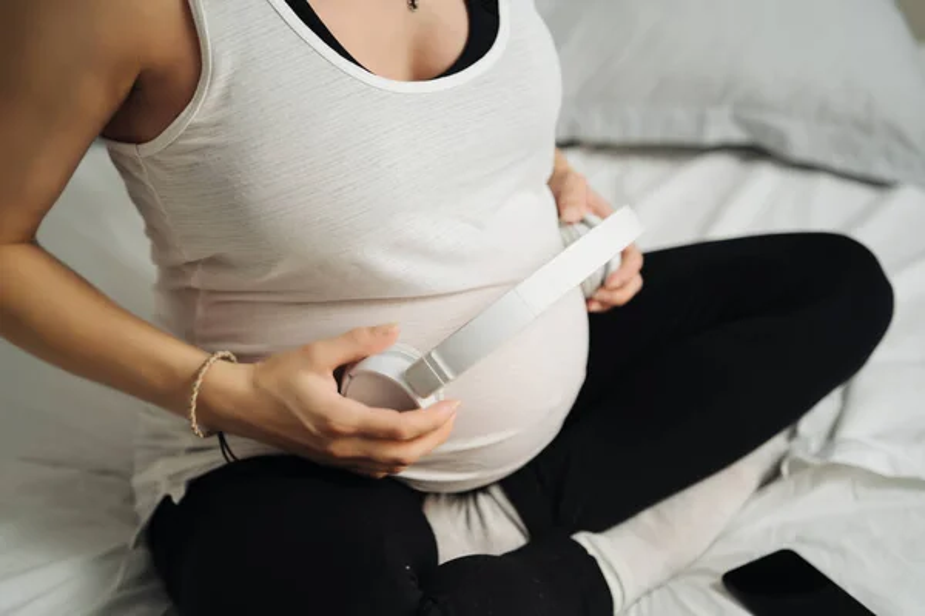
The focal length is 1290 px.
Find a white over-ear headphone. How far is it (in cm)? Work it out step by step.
Pixel: (495, 322)
Endpoints: (363, 402), (640, 224)
Size in pixels = sqrt((640 - 363)^2 + (402 - 224)^2) = 329 px
True size ≈ 20.5 cm
Depth = focal length * true size / size in pixels = 1290 * 20.5 / 329 = 80.4 cm
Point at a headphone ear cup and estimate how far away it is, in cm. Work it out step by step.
Pixel: (386, 381)
Endpoints: (343, 378), (441, 395)
Size in pixels = sqrt((441 - 343)^2 + (395 - 378)^2) = 99 px
True size ≈ 6.6 cm
Depth = focal length * true size / size in pixels = 1290 * 6.6 / 99 = 86.0 cm
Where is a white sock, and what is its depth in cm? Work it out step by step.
Pixel: (474, 524)
Endpoints: (427, 519), (526, 527)
Size in pixels = sqrt((526 - 427)^2 + (527 - 519)^2) = 99 px
True size ≈ 7.8 cm
Depth = focal length * true size / size in pixels = 1290 * 7.8 / 99 = 101.6 cm
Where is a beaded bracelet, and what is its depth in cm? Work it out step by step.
Pixel: (199, 385)
Endpoints: (193, 433), (219, 351)
Size in pixels = sqrt((219 - 193)^2 + (433 - 351)^2) = 86 px
True size ≈ 5.8 cm
Depth = focal length * true size / size in pixels = 1290 * 5.8 / 86 = 87.0 cm
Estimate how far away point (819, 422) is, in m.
1.093
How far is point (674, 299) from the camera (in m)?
1.132
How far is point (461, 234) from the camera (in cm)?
89.5
